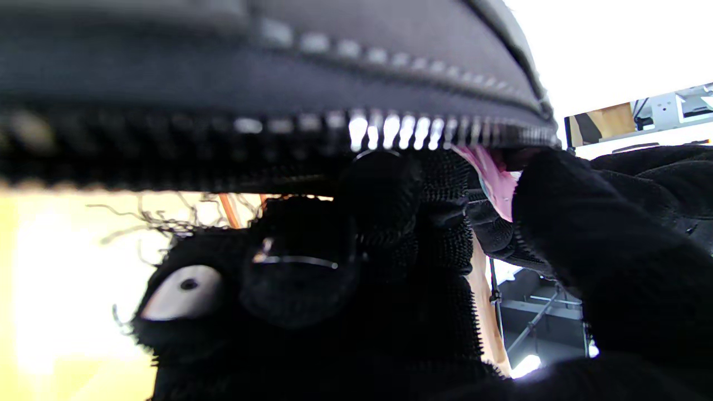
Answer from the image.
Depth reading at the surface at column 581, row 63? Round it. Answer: 0.39 meters
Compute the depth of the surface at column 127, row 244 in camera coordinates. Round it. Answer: 0.38 meters
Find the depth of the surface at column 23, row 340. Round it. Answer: 0.31 meters
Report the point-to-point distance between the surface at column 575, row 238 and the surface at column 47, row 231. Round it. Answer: 0.48 meters
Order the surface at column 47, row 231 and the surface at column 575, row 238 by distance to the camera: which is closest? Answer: The surface at column 575, row 238
